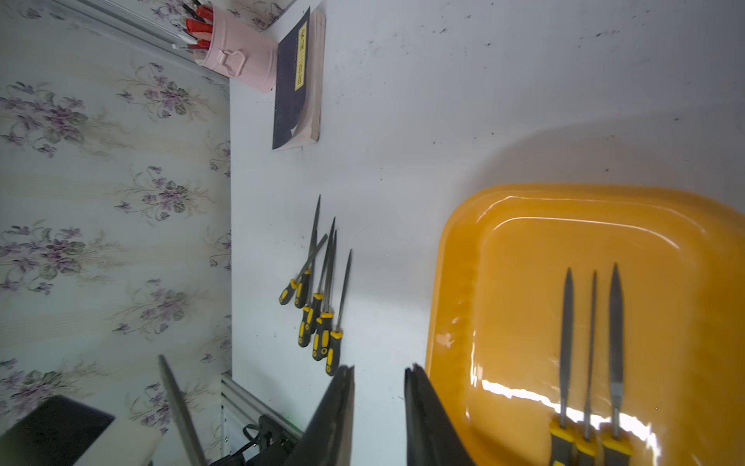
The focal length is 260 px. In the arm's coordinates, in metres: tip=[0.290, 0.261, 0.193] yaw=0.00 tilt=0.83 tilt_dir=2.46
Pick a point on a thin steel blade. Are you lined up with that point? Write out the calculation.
Thin steel blade: pixel (567, 314)
Where the gripper would land, going straight down: (509, 296)
Offset right in the image ≈ 0.042 m
Offset up in the image ≈ -0.008 m
Image right, in the arm's axes = (cos(yaw), sin(yaw)) = (cos(0.00), sin(0.00)) = (1.000, 0.000)
Image up, in the arm's axes = (-sin(yaw), cos(yaw)) = (0.000, 1.000)
Move = offset right · image right + offset up · image up = 0.042 · (1.000, 0.000) + (-0.008) · (0.000, 1.000) = (0.042, -0.008) m
Target = tip + move = (0.290, 0.261) + (0.042, -0.008) = (0.332, 0.253) m
Distance to move = √(0.042² + (-0.008)²) = 0.043 m
Lined up (within 0.02 m)? 0.043 ≥ 0.02, so no
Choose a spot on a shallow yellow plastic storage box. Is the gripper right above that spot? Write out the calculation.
Shallow yellow plastic storage box: pixel (524, 232)
Where the gripper would land, going straight down: (509, 296)
Offset right in the image ≈ 0.012 m
Offset up in the image ≈ 0.054 m
Image right, in the arm's axes = (cos(yaw), sin(yaw)) = (cos(0.00), sin(0.00)) = (1.000, 0.000)
Image up, in the arm's axes = (-sin(yaw), cos(yaw)) = (0.000, 1.000)
Move = offset right · image right + offset up · image up = 0.012 · (1.000, 0.000) + 0.054 · (0.000, 1.000) = (0.012, 0.054) m
Target = tip + move = (0.290, 0.261) + (0.012, 0.054) = (0.302, 0.315) m
Distance to move = √(0.012² + 0.054²) = 0.055 m
Lined up (within 0.02 m)? 0.055 ≥ 0.02, so no
